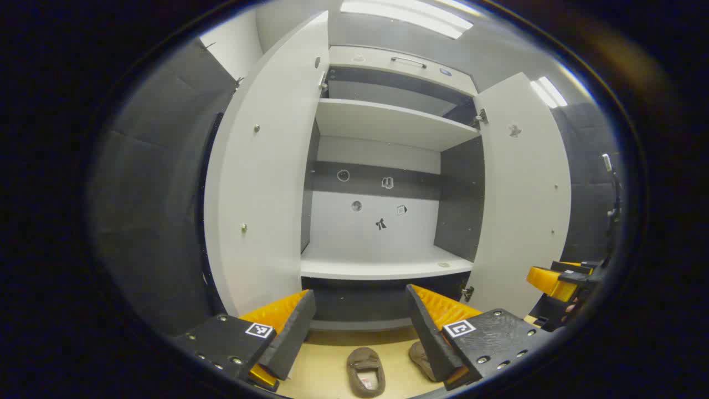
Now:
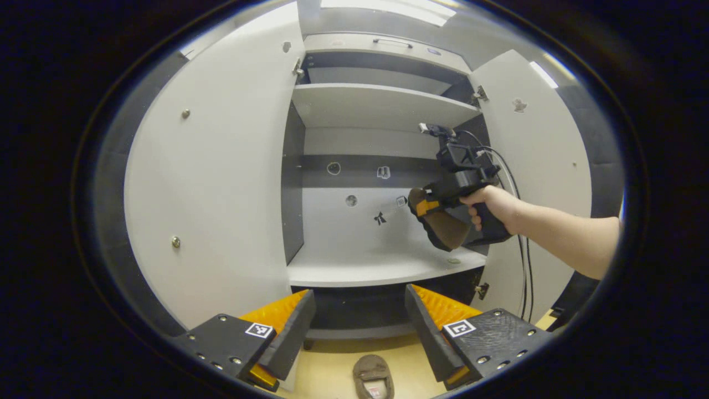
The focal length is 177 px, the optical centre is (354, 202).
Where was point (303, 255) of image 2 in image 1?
[310, 251]
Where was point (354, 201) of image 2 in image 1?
[359, 207]
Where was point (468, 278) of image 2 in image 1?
[456, 281]
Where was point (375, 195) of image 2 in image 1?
[378, 203]
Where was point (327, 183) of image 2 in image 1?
[336, 188]
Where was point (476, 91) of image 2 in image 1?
[478, 113]
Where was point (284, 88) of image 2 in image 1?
[312, 101]
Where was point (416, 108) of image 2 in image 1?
[422, 127]
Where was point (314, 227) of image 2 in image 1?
[321, 227]
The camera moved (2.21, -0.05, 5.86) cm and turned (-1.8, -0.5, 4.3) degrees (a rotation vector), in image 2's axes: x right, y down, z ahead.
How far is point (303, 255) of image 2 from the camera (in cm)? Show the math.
Match in image 1: (310, 251)
Lens distortion: too large to triangulate
Estimated depth ≈ 41.9 cm
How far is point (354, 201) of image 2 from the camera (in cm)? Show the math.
Match in image 1: (359, 207)
Lens distortion: small
Without the rotation = (359, 207) rotated by (1.8, 0.5, -4.3) degrees = (361, 201)
Parallax in x = 361 - 354 = 7 px, too small to triangulate
Estimated depth ≈ 51.8 cm
